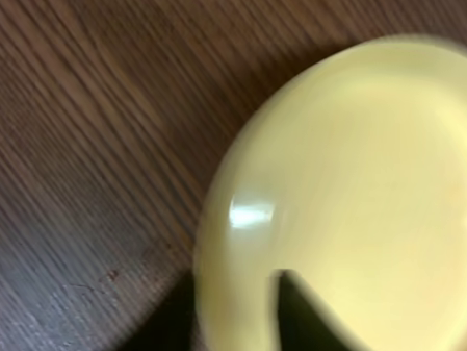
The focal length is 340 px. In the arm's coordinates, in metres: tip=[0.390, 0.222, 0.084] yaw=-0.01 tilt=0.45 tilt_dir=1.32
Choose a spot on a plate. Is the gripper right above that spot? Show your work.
Plate: pixel (382, 191)
Where the gripper would land: (218, 232)
Offset right in the image ≈ 0.082 m
Offset up in the image ≈ 0.020 m
Image right, in the arm's axes = (cos(yaw), sin(yaw)) = (cos(-0.01), sin(-0.01)) = (1.000, -0.010)
Image up, in the arm's axes = (-sin(yaw), cos(yaw)) = (0.010, 1.000)
Move = offset right * image right + offset up * image up = 0.082 * (1.000, -0.010) + 0.020 * (0.010, 1.000) = (0.082, 0.019) m
New position = tip + move = (0.390, 0.222) + (0.082, 0.019) = (0.472, 0.241) m
Distance to move = sqrt(0.082^2 + 0.019^2) = 0.084 m
Lined up (within 0.02 m)? 0.084 >= 0.02, so no
